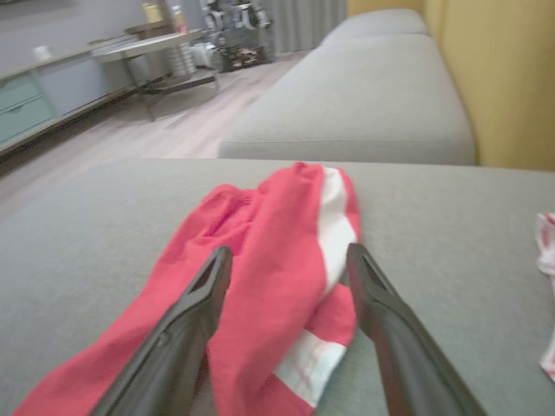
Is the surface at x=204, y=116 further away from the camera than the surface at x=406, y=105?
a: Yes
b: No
a
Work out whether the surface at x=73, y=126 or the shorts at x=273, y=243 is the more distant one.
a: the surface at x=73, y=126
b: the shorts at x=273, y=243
a
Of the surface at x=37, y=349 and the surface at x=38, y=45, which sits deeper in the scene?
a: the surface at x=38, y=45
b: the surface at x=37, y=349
a
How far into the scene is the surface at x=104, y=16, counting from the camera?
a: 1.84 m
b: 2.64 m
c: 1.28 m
b
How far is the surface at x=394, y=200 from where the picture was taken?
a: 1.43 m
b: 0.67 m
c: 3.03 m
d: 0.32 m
d
